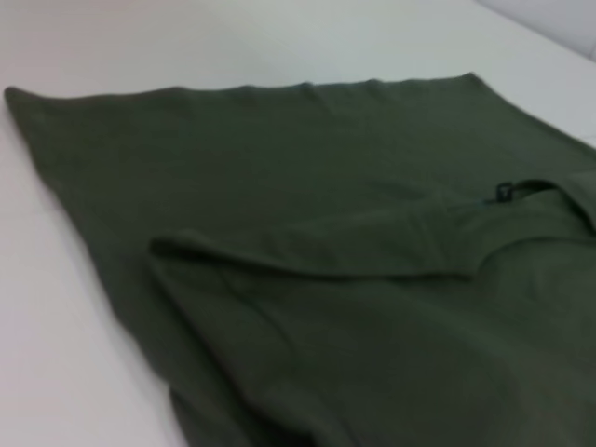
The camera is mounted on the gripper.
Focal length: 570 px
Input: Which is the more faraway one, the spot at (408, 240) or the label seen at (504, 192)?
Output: the label seen at (504, 192)
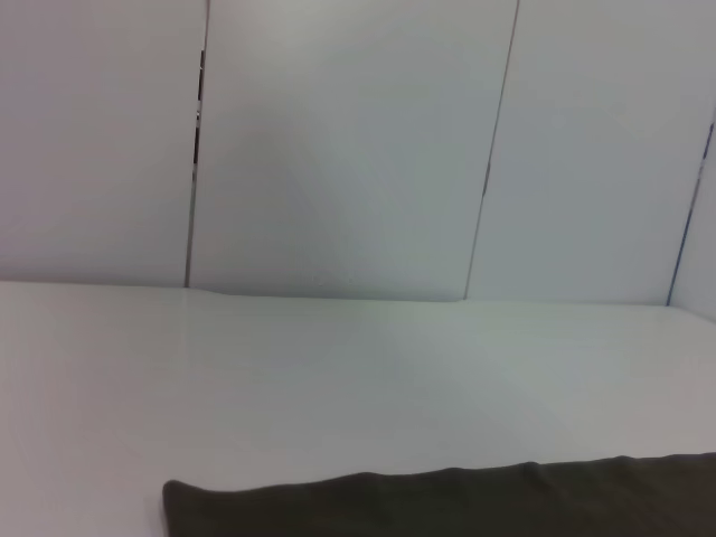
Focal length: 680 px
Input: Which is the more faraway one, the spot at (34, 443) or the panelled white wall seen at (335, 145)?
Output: the panelled white wall seen at (335, 145)
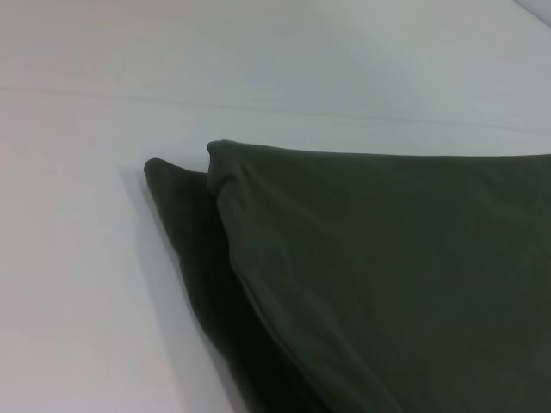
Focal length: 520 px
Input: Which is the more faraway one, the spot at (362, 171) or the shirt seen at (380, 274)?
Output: the spot at (362, 171)
